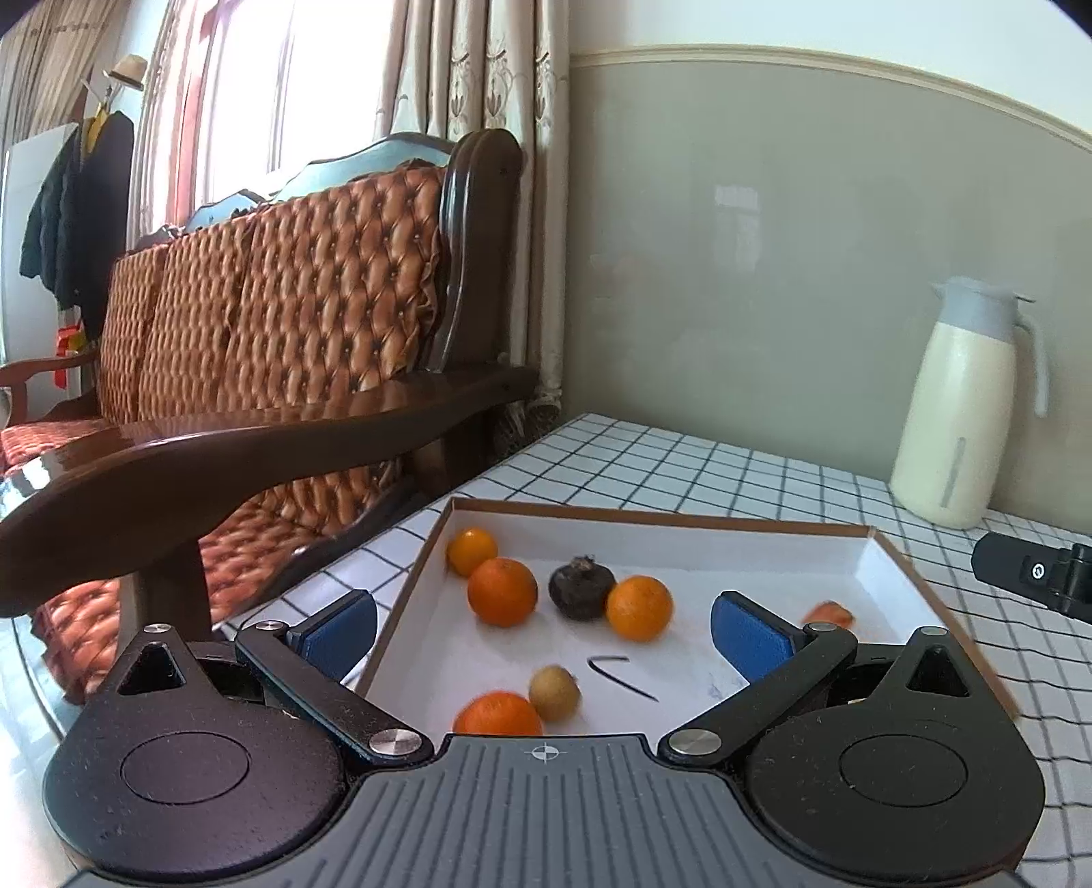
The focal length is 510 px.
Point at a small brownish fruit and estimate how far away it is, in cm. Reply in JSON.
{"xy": [555, 692], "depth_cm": 22.7}
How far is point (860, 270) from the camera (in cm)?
52.2
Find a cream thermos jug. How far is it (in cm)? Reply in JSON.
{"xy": [963, 404], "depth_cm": 40.1}
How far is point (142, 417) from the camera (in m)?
0.99
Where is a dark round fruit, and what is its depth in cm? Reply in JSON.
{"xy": [581, 587], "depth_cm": 30.5}
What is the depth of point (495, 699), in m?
0.21
